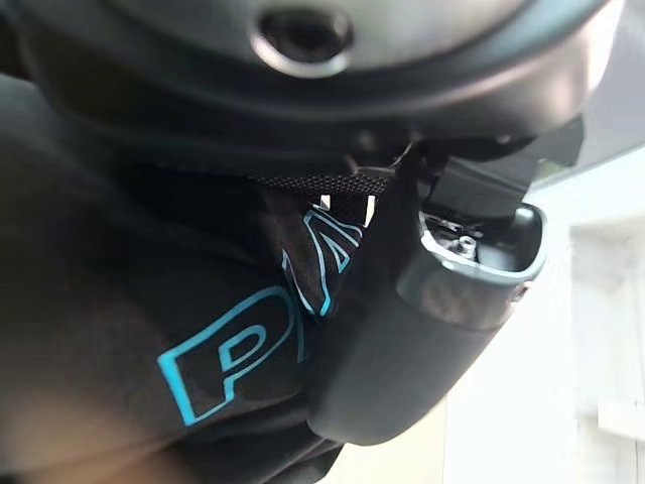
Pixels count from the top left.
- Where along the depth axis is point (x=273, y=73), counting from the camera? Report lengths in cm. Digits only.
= 4.7
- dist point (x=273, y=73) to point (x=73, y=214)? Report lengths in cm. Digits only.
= 5.6
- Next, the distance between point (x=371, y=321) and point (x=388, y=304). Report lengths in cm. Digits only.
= 0.6
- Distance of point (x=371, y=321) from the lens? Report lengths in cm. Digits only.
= 6.4
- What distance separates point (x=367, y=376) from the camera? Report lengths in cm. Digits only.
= 7.0
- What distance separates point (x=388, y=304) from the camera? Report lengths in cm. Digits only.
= 6.1
